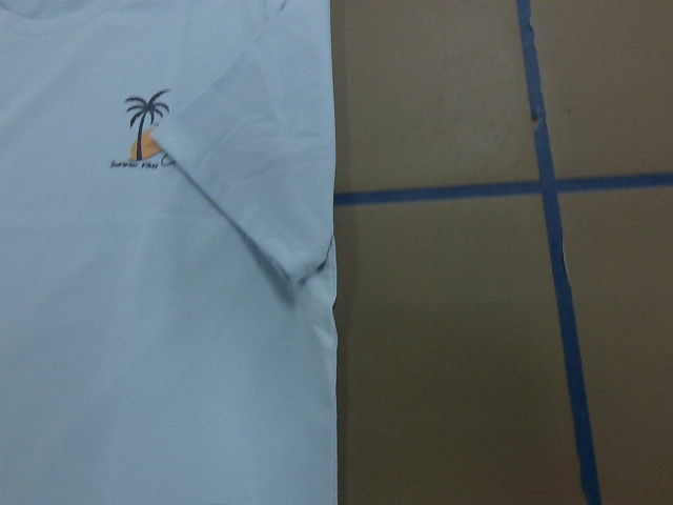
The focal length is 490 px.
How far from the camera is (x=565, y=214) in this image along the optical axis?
328 millimetres

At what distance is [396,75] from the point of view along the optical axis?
37.2cm

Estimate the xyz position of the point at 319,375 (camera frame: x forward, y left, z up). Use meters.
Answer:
(0.320, 0.012, -0.082)

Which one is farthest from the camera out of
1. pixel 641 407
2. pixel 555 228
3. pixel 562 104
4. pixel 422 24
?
pixel 422 24

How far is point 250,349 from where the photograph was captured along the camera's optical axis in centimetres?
32.9

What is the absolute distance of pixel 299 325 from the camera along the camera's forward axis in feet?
1.08

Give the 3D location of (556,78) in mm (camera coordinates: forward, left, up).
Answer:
(354, -160, 126)

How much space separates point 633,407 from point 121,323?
13.31 inches

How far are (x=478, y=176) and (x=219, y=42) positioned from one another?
0.24 m

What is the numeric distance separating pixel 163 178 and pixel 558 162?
0.946 feet

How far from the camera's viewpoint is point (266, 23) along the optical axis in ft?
1.30

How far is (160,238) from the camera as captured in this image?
0.36 meters

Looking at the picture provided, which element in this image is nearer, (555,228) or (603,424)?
(603,424)

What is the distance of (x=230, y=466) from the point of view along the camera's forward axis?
311 mm

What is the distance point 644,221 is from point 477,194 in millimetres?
108

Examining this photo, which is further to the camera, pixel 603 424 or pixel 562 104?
pixel 562 104

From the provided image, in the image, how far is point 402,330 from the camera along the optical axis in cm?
32.1

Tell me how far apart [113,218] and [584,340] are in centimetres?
34.0

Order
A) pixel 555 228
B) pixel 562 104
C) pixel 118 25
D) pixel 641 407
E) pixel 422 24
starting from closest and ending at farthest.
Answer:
pixel 641 407
pixel 555 228
pixel 562 104
pixel 422 24
pixel 118 25

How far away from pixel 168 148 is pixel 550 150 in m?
0.28

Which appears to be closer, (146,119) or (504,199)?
(504,199)

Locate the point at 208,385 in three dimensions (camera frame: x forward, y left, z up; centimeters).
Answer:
(32.6, 8.6, -9.0)

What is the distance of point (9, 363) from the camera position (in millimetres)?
346
